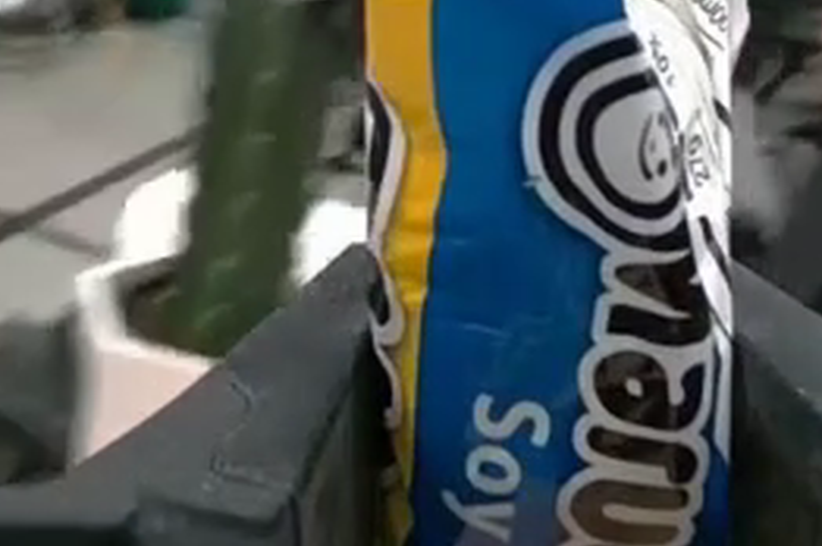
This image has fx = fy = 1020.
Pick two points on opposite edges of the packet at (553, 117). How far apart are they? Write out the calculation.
Physical size ≈ 3.1 cm
Edge pixels: (368, 130), (728, 106)
Apparent size = √((728 − 368)² + (130 − 106)²) = 361 px
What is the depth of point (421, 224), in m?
0.08
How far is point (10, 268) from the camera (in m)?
2.54
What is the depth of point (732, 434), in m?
0.08
